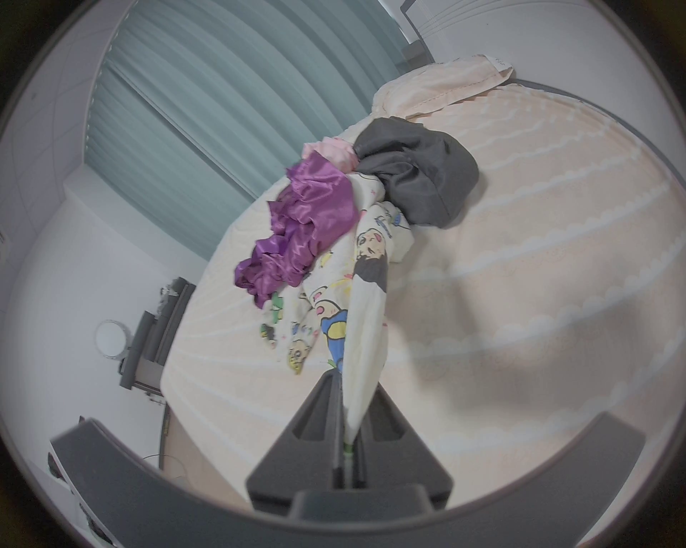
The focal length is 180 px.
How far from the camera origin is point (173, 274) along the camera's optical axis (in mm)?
2024

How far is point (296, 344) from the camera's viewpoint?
0.794 feet

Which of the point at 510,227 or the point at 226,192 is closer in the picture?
the point at 510,227

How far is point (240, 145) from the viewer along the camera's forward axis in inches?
47.91

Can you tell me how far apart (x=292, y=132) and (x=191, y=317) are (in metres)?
1.431

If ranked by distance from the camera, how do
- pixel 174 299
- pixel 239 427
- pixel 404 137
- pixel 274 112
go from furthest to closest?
pixel 174 299 → pixel 274 112 → pixel 239 427 → pixel 404 137

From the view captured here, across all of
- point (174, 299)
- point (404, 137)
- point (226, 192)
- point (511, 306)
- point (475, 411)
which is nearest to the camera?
point (475, 411)

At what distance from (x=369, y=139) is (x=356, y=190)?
0.096 meters

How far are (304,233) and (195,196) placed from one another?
7.199 feet

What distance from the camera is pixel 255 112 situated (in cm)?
101.5

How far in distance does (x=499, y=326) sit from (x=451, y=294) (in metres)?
0.055

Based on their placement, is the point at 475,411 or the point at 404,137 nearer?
the point at 475,411

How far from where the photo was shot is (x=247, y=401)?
0.259 metres

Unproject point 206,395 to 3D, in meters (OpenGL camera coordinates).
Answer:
(-0.340, -0.302, -0.347)

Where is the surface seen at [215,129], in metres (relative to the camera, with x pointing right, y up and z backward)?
(-1.024, 1.185, -1.071)

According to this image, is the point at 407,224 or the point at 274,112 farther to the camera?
the point at 274,112

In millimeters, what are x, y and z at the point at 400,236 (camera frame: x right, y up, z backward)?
(67, 44, -202)

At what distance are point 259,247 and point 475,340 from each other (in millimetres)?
324

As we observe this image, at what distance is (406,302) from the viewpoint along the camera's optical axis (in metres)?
0.192

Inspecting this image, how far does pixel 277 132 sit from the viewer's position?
115.9cm

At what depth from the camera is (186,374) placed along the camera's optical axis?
1.627ft

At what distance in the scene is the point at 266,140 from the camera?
1.199 m

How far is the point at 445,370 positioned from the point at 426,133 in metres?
0.259
